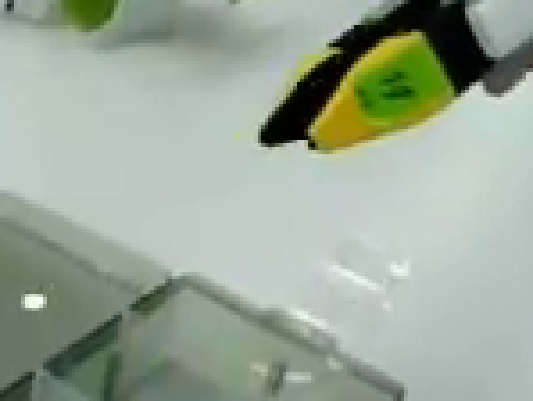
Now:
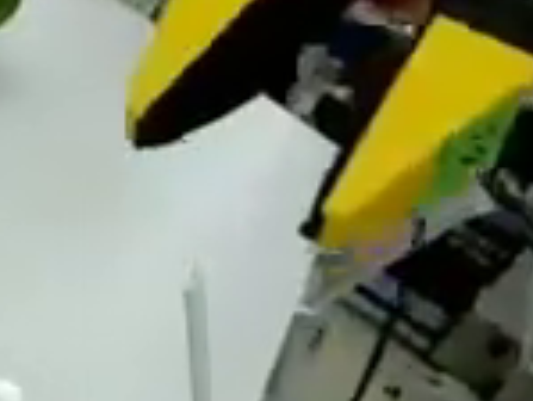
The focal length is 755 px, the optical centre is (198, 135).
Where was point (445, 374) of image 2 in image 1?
out of view
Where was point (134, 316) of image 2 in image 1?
[457, 203]
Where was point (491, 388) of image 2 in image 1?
out of view
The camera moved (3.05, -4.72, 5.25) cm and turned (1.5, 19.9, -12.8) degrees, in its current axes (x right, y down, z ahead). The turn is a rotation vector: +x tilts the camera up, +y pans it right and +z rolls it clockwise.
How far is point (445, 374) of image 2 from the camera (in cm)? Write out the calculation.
Match in image 1: out of view, so can't triangulate
Depth by eye: about 280.6 cm
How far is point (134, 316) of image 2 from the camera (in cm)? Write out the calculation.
Match in image 1: (457, 203)
Lens distortion: too large to triangulate
Depth by eye: about 57.2 cm
